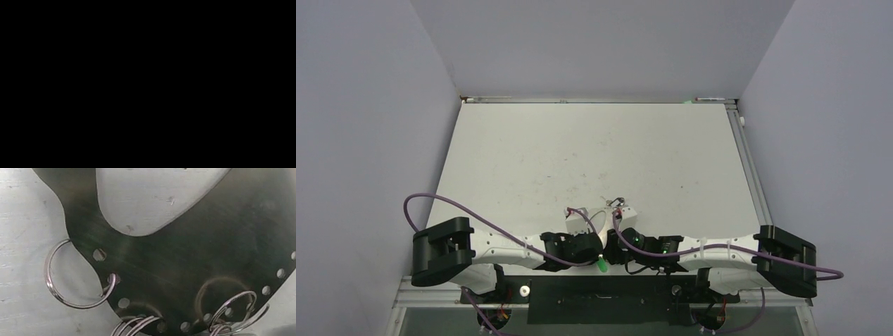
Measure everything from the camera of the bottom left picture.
By my estimate, the plate located at (217, 238) is 13.8 cm from the camera.
As for point (123, 192) and point (276, 294), the farther away is point (276, 294).
Going straight from point (199, 191) to point (114, 274) covers 4.2 cm.
Looking through the camera, point (137, 305) is about 13.5 cm away.
